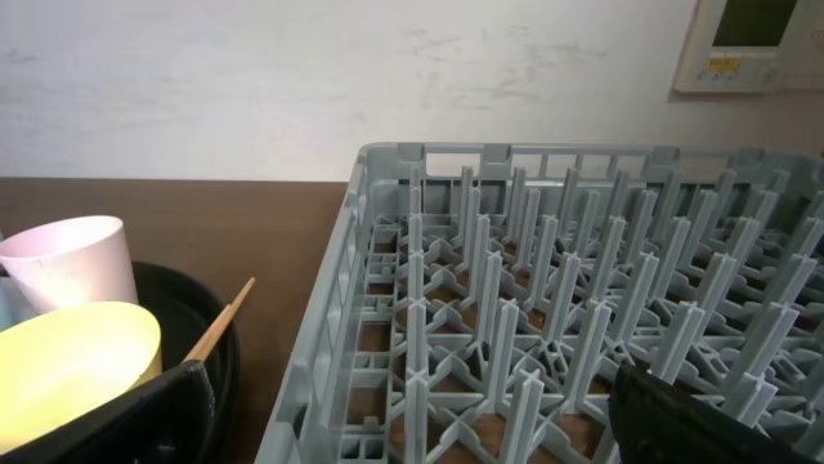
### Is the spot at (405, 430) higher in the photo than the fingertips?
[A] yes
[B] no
B

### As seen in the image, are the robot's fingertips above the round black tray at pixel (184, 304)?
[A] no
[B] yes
A

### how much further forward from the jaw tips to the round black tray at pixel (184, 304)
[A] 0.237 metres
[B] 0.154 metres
A

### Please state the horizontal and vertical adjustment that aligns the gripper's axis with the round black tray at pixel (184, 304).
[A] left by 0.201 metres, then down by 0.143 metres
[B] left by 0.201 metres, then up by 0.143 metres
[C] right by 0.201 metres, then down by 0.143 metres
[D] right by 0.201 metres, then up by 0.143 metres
A

